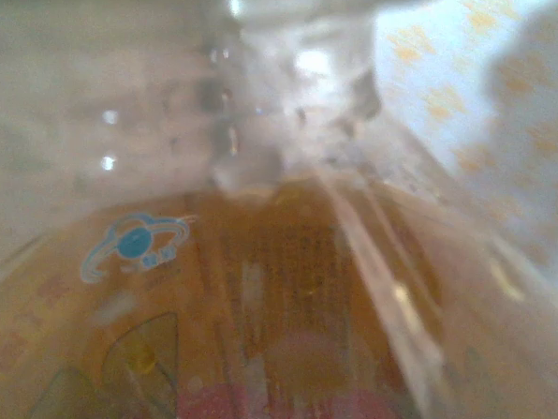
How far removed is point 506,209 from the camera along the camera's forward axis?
22.06 inches

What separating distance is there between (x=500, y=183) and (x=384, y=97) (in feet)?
0.69

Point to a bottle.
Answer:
(256, 290)

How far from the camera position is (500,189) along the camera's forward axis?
0.55 metres

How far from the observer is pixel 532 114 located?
479 mm

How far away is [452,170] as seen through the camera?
1.833 feet

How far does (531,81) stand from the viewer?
0.46m

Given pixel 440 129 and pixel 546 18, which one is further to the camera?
pixel 440 129

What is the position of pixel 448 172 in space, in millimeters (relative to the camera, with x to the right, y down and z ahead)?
(258, -56, 563)

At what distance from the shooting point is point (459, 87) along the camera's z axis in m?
0.49

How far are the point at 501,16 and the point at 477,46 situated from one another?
38 mm

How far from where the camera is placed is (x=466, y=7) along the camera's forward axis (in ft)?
1.46

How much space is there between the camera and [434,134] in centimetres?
54.1

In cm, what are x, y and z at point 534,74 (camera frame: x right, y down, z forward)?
(31.3, -16.6, 45.4)

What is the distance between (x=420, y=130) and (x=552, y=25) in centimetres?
18.5

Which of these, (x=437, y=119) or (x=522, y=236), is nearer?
(x=437, y=119)

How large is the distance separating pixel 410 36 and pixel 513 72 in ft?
0.44

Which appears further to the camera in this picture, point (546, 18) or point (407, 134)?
point (407, 134)
